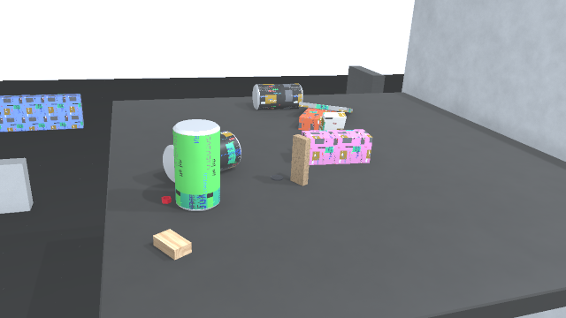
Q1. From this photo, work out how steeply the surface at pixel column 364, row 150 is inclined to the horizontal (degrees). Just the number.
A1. 90

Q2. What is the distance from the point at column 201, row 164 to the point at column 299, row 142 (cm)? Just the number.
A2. 18

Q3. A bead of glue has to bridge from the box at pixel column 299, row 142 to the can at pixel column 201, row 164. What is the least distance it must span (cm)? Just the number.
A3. 14

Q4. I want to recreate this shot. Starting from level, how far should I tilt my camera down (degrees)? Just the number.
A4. 21

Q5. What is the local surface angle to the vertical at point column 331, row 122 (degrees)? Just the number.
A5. 18

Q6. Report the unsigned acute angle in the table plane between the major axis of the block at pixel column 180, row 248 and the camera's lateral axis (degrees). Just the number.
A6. 43

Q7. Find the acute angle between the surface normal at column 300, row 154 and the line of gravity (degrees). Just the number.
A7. 90

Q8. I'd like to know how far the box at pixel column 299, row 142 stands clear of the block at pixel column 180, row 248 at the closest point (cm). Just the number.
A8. 25

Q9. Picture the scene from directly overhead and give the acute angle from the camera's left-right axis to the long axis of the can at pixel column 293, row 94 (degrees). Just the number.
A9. 16

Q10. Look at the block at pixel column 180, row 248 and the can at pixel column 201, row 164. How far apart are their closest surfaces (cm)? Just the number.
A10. 7

